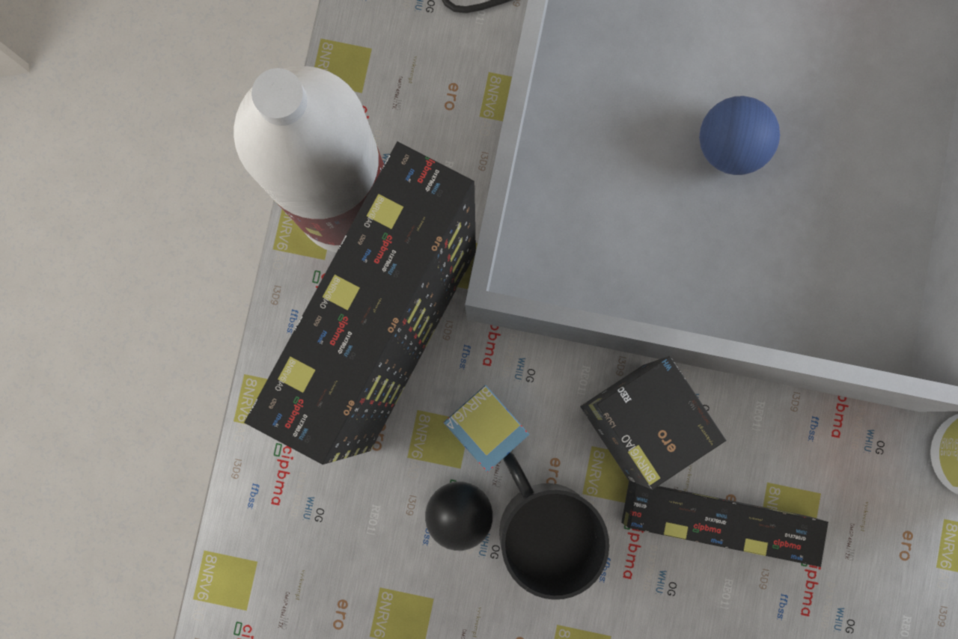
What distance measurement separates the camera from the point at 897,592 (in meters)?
0.879

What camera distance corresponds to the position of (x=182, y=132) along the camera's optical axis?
1.634 meters

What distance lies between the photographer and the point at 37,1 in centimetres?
165.5

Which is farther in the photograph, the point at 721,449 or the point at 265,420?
the point at 721,449

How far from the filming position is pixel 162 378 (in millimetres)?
1596

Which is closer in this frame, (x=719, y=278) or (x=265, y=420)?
(x=265, y=420)

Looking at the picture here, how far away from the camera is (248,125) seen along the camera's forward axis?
0.651 meters

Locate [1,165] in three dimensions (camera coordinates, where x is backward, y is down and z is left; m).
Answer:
(-1.629, -0.243, 0.755)

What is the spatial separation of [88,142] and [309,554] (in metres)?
1.009

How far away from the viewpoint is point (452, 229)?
65.0 centimetres

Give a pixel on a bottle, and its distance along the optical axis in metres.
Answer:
(308, 149), 0.643 metres

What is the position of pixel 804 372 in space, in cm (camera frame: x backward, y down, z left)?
(-77.7, 4.0, -24.5)

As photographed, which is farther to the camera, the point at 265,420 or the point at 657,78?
the point at 657,78

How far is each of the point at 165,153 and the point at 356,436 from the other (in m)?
1.055

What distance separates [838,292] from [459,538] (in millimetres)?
392

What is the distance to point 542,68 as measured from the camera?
0.921m

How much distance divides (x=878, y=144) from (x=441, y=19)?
0.405 metres

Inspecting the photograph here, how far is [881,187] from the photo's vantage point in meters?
0.910
